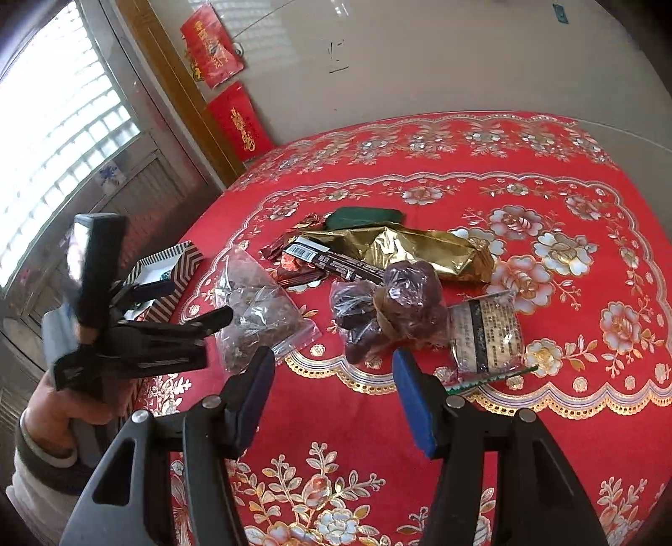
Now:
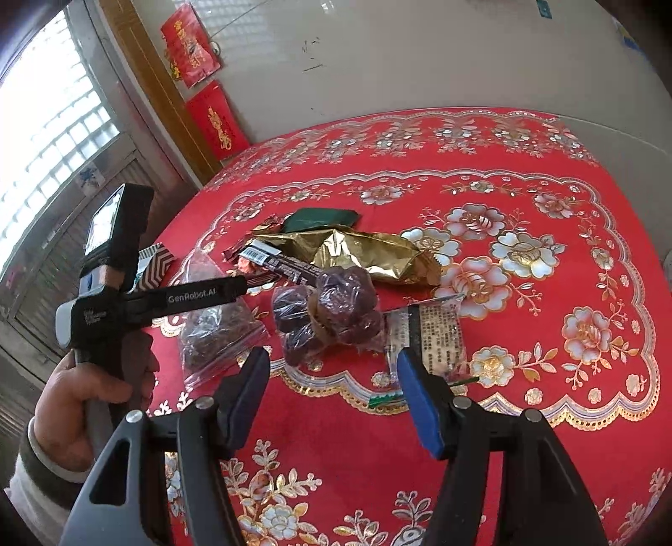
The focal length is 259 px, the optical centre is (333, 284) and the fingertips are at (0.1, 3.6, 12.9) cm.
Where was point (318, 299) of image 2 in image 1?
[386, 293]
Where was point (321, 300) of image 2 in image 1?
[391, 294]
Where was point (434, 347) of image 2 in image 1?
[496, 339]
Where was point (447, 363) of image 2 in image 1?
[509, 353]
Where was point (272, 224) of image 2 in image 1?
[313, 222]
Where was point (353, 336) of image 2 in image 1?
[421, 331]
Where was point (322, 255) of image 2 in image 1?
[373, 252]
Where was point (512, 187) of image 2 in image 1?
[545, 190]
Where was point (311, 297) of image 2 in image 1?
[376, 292]
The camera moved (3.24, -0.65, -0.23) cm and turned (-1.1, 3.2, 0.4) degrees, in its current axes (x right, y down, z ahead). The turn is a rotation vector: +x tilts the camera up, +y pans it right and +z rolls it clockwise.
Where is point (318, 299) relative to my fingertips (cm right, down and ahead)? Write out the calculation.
In image 1: (386, 293)
Lens distortion: small
With the camera's turn undone = (386, 293) rotated by (1.1, -3.2, -0.4) degrees = (371, 288)
Disparity in x = 371 - 318 = 53 px
Pixels from centre = 371 - 333 = 38 px
Depth = (focal length · move right - pixels from centre · move ahead) / disparity = (259 · 3.24 - 38 · (-0.23)) / 53 = (839.16 - (-8.74)) / 53 = 847.9 / 53 = 16.0 cm
Right of the camera = (x - centre x) · depth / focal length = (318 - 333) · 16.0 / 259 = -0.9 cm
Down from the camera = (y - centre y) · depth / focal length = (299 - 284) · 16.0 / 259 = 0.9 cm
From the fingertips = (right, down, depth) - fingertips = (-0.9, 0.9, 16.0) - (0.1, 3.6, 12.9) = (-1.0, -2.7, 3.1) cm
Between the fingers? no
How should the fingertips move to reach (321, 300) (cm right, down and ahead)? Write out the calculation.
In image 1: (391, 294)
Lens distortion: small
With the camera's turn undone = (391, 294) rotated by (1.1, -3.2, -0.4) degrees = (376, 289)
Disparity in x = 376 - 321 = 55 px
Pixels from centre = 376 - 333 = 43 px
Depth = (focal length · move right - pixels from centre · move ahead) / disparity = (259 · 3.24 - 43 · (-0.23)) / 55 = (839.16 - (-9.89)) / 55 = 849.05 / 55 = 15.4 cm
Right of the camera = (x - centre x) · depth / focal length = (321 - 333) · 15.4 / 259 = -0.7 cm
Down from the camera = (y - centre y) · depth / focal length = (300 - 284) · 15.4 / 259 = 1.0 cm
From the fingertips = (right, down, depth) - fingertips = (-0.7, 1.0, 15.4) - (0.1, 3.6, 12.9) = (-0.8, -2.6, 2.5) cm
Between the fingers? no
